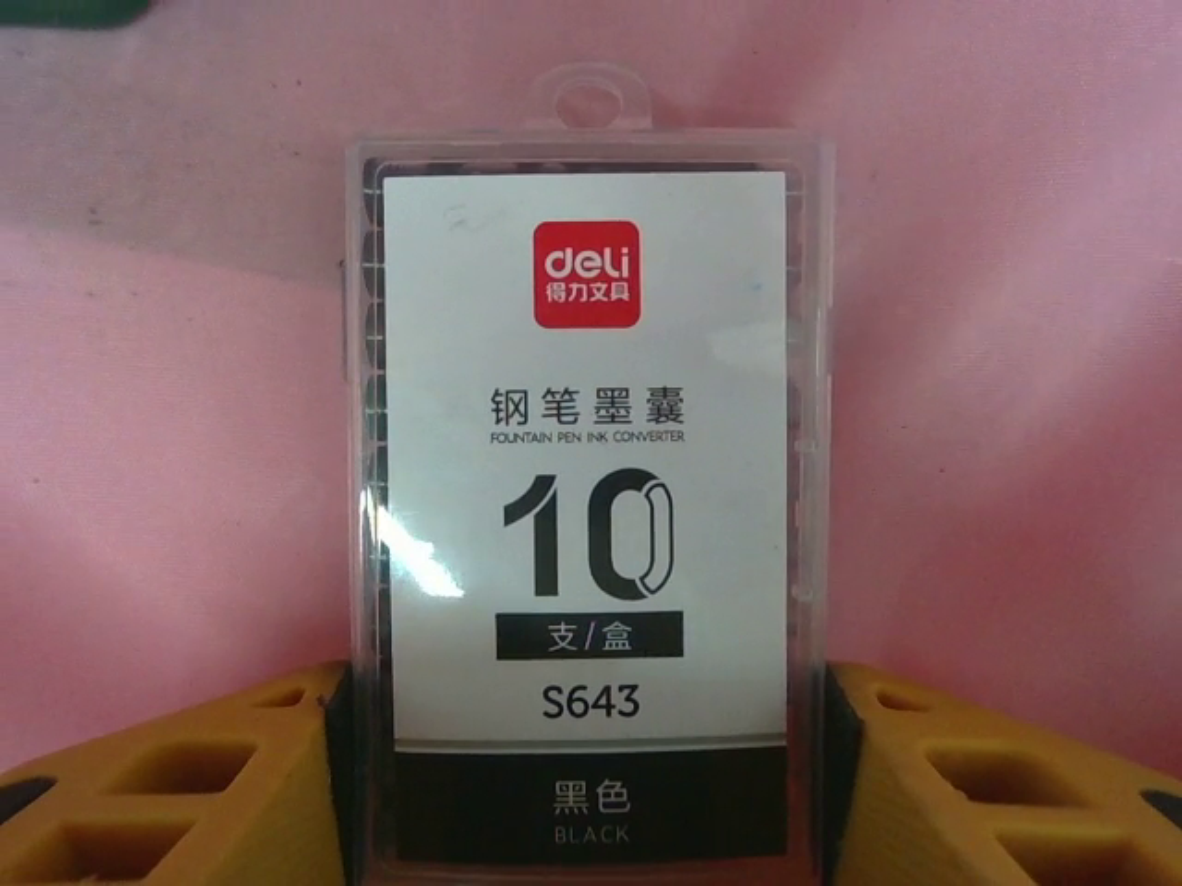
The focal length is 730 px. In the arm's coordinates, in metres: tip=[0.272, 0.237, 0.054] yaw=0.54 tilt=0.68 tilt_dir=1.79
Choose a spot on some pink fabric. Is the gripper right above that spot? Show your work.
Pink fabric: at (1007, 130)
Where the gripper would land: (592, 700)
Offset right in the picture ≈ 0.052 m
Offset up in the picture ≈ 0.075 m
Picture right, in the arm's axes = (cos(yaw), sin(yaw)) = (cos(0.54), sin(0.54)) = (0.858, 0.514)
Picture up, in the arm's axes = (-sin(yaw), cos(yaw)) = (-0.514, 0.858)
Move = offset right · picture right + offset up · picture up = 0.052 · (0.858, 0.514) + 0.075 · (-0.514, 0.858) = (0.006, 0.091) m
New position = tip + move = (0.272, 0.237) + (0.006, 0.091) = (0.278, 0.328) m
Distance to move = √(0.006² + 0.091²) = 0.091 m
Lined up (within 0.02 m)? 0.091 ≥ 0.02, so no
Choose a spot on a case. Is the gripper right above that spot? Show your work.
Case: at (588, 309)
Where the gripper would land: (592, 700)
Offset right in the picture ≈ -0.006 m
Offset up in the picture ≈ 0.045 m
Picture right, in the arm's axes = (cos(yaw), sin(yaw)) = (cos(0.54), sin(0.54)) = (0.858, 0.514)
Picture up, in the arm's axes = (-sin(yaw), cos(yaw)) = (-0.514, 0.858)
Move = offset right · picture right + offset up · picture up = -0.006 · (0.858, 0.514) + 0.045 · (-0.514, 0.858) = (-0.028, 0.036) m
New position = tip + move = (0.272, 0.237) + (-0.028, 0.036) = (0.244, 0.273) m
Distance to move = √((-0.028)² + 0.036²) = 0.046 m
Lined up (within 0.02 m)? 0.046 ≥ 0.02, so no
